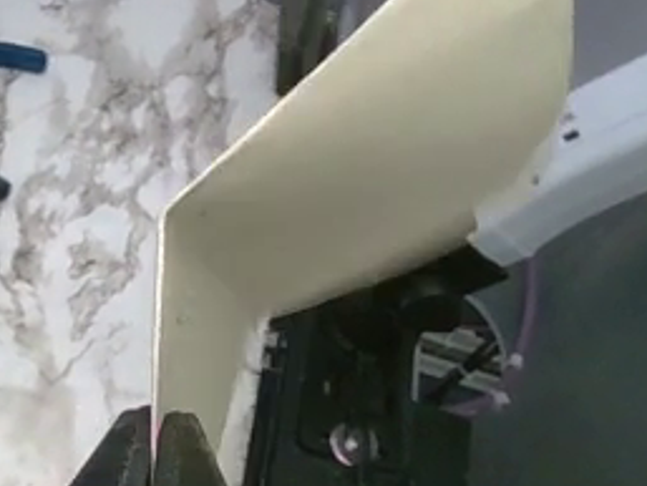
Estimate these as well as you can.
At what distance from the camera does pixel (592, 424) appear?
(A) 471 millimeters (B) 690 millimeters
B
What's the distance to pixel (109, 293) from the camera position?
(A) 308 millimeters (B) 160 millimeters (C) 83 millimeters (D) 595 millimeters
D
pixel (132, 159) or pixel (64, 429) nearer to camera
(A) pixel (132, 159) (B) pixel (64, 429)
B
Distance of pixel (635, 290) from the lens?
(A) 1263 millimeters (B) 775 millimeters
B
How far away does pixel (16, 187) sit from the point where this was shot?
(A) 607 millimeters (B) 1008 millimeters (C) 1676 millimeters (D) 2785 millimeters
A
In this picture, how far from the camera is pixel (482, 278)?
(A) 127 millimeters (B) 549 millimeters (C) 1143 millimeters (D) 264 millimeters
B
